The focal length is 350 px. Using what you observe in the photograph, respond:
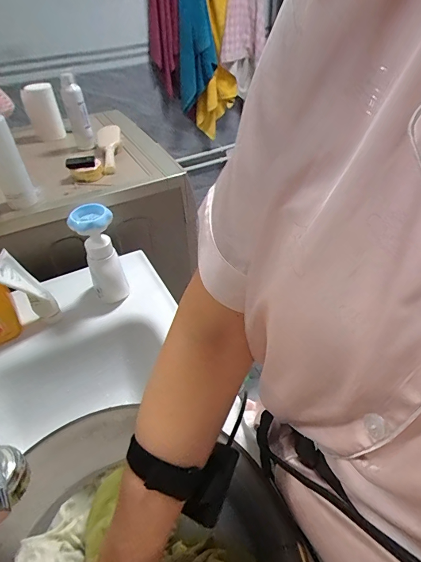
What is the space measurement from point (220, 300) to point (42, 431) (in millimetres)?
517

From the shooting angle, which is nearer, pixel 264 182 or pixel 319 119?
pixel 319 119

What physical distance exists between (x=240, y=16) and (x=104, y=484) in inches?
84.66

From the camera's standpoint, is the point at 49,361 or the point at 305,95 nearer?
the point at 305,95

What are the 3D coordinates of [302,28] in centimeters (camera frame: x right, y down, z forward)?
(4.9, -13.4, 18.7)

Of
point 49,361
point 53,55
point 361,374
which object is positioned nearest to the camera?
point 361,374

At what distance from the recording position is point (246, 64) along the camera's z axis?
1.98m

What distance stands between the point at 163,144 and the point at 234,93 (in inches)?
24.37

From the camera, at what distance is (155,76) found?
68.51 inches

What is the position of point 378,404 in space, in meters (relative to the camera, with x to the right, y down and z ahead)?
(0.095, 0.069, 0.198)

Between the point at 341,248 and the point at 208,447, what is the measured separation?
0.718ft

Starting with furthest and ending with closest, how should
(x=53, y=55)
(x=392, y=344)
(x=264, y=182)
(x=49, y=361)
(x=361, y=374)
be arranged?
(x=53, y=55)
(x=49, y=361)
(x=264, y=182)
(x=361, y=374)
(x=392, y=344)

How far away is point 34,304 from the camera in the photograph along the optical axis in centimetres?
63.1

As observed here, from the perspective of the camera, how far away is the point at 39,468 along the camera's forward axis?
0.46m

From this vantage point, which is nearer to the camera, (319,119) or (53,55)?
(319,119)

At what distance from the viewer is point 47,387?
62.2cm

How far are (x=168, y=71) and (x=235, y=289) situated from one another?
1883mm

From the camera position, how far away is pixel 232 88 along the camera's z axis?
209.5 centimetres

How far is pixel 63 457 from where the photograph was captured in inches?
18.54

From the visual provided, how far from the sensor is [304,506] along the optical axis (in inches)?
13.40

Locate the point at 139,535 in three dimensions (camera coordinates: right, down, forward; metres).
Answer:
(-0.056, 0.201, 0.278)

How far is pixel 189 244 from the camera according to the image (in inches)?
38.13

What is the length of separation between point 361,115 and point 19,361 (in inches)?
24.63
